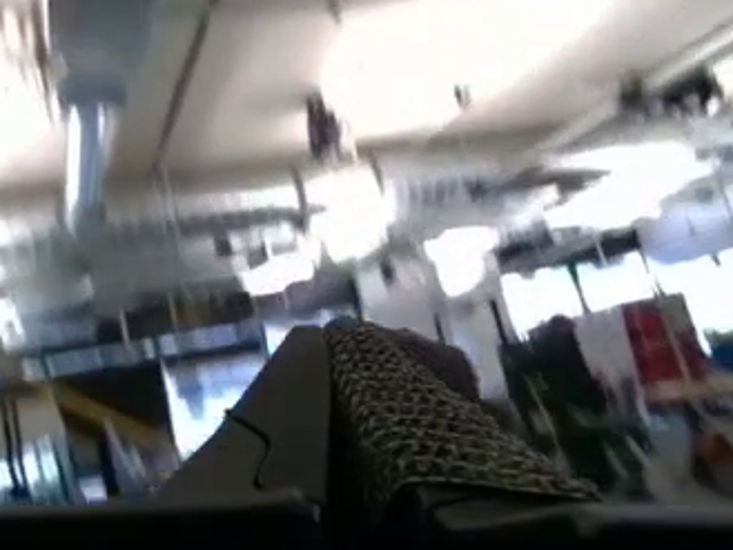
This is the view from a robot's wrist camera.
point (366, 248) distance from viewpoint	5.38 m.
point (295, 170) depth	4.79 m.
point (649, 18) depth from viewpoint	3.96 m.
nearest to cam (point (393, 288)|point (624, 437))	Point (624, 437).
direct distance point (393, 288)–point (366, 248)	0.35 m.
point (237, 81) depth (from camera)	3.58 m.
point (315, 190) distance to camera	4.87 m.
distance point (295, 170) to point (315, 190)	0.20 m.
